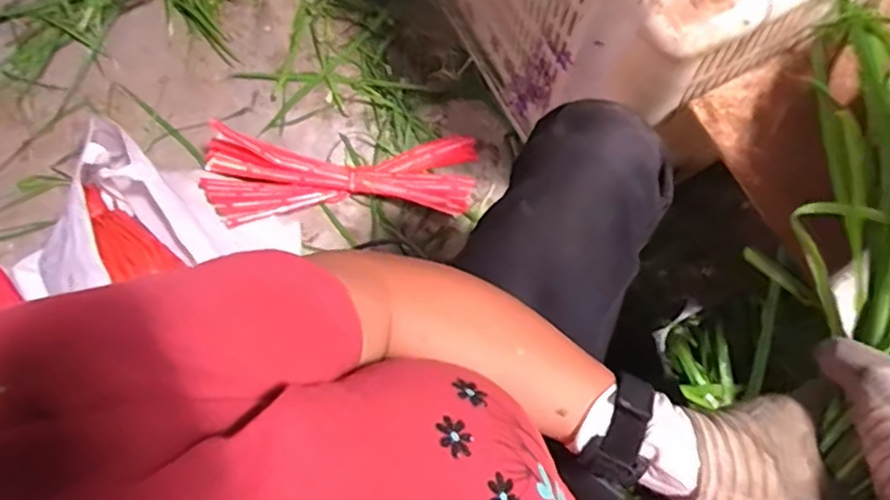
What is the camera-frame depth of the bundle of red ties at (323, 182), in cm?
80.7
